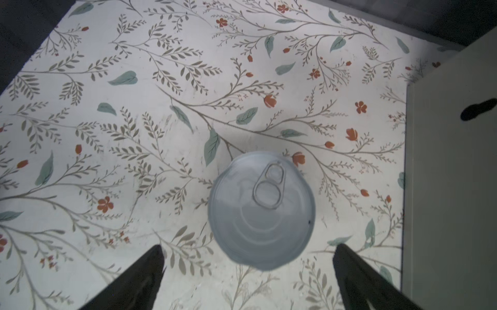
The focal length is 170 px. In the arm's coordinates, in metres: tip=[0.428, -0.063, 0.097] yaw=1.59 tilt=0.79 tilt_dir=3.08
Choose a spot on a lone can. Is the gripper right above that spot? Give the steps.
Lone can: at (262, 209)
Going straight down, the gripper lands at: (244, 248)
Gap right in the picture ≈ 0.012 m
Gap up in the picture ≈ 0.023 m
Picture right, in the arm's axes = (cos(yaw), sin(yaw)) = (cos(1.59), sin(1.59)) = (-0.019, 1.000)
Picture up, in the arm's axes = (-sin(yaw), cos(yaw)) = (-1.000, -0.019)
Move = gap right · picture right + gap up · picture up = 0.012 · (-0.019, 1.000) + 0.023 · (-1.000, -0.019) = (-0.023, 0.012) m
Target = tip + move = (0.428, -0.063) + (-0.023, 0.012) = (0.405, -0.051) m
Length of the move = √((-0.023)² + 0.012²) = 0.026 m
Lined up (within 0.02 m)? 0.026 ≥ 0.02, so no
